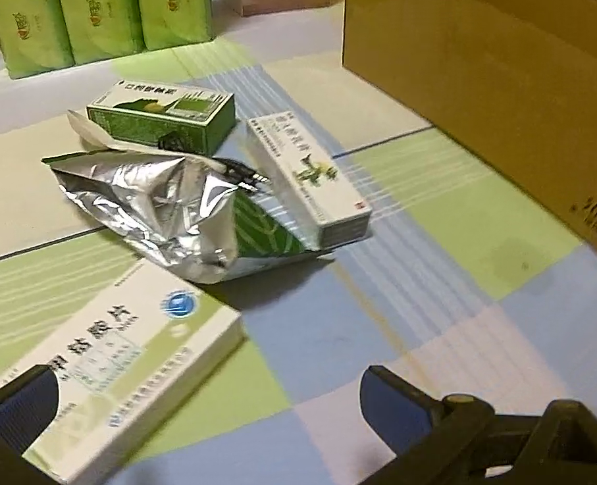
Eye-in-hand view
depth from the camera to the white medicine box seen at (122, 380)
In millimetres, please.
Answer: approx. 214 millimetres
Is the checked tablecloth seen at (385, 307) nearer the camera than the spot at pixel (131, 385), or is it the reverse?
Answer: the spot at pixel (131, 385)
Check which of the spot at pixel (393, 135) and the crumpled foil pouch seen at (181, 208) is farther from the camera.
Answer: the spot at pixel (393, 135)
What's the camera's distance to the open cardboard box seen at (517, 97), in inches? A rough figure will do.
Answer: approx. 13 inches
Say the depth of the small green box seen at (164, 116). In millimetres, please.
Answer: approx. 367 millimetres
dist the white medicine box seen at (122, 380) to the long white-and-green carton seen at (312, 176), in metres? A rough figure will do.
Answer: approx. 0.18 metres
